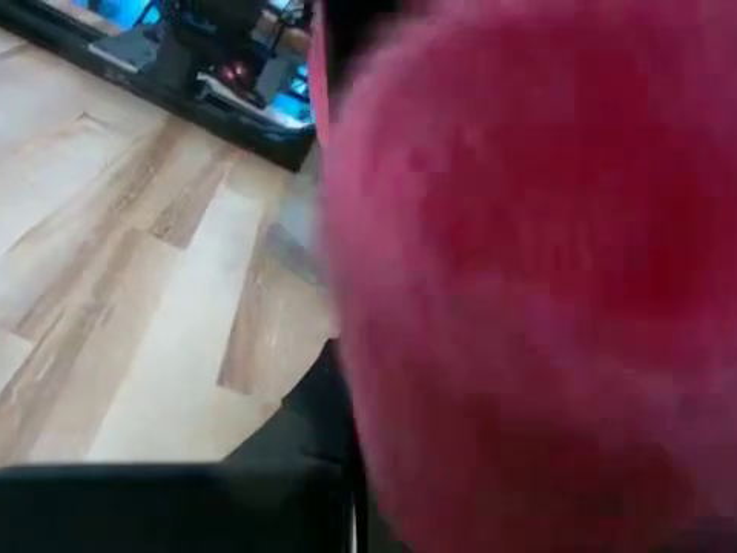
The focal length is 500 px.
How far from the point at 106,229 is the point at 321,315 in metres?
0.161

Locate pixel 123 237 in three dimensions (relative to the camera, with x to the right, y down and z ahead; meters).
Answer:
(-0.165, -0.026, 0.324)

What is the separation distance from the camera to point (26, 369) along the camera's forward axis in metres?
0.220

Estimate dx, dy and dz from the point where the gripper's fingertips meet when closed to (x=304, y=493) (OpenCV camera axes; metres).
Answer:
(-0.007, -0.005, -0.075)

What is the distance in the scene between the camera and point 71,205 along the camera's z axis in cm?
32.0

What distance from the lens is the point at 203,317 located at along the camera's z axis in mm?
307

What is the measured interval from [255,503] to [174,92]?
0.536 metres

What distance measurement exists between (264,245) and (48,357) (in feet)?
0.661

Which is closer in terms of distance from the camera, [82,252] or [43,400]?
[43,400]

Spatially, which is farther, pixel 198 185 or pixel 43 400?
pixel 198 185

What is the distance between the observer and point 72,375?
230mm

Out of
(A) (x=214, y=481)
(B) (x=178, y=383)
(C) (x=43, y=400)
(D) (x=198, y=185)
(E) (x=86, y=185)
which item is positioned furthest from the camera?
(D) (x=198, y=185)

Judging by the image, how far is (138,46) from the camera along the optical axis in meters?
0.498

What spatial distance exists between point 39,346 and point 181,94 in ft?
1.142

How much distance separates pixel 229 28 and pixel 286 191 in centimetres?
16.2

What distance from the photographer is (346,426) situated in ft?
0.222

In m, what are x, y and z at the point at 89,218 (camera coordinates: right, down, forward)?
(-0.187, -0.039, 0.319)

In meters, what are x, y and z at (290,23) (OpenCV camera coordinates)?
(-0.076, -0.246, 0.481)

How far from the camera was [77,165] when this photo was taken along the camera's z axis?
356mm

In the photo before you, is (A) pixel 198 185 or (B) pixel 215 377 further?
(A) pixel 198 185

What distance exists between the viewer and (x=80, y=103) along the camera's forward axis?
0.424 metres

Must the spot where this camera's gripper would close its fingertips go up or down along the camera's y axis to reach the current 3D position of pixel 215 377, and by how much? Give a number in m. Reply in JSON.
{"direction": "down", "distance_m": 0.037}

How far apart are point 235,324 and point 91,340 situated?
0.293 feet

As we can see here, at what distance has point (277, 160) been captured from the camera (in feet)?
1.762

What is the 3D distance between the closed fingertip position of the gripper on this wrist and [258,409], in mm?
185

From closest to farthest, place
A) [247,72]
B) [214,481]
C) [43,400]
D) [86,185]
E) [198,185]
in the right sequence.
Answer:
1. [214,481]
2. [43,400]
3. [86,185]
4. [198,185]
5. [247,72]

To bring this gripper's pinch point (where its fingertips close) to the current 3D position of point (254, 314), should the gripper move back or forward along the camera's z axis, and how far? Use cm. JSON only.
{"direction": "forward", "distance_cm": 22.5}
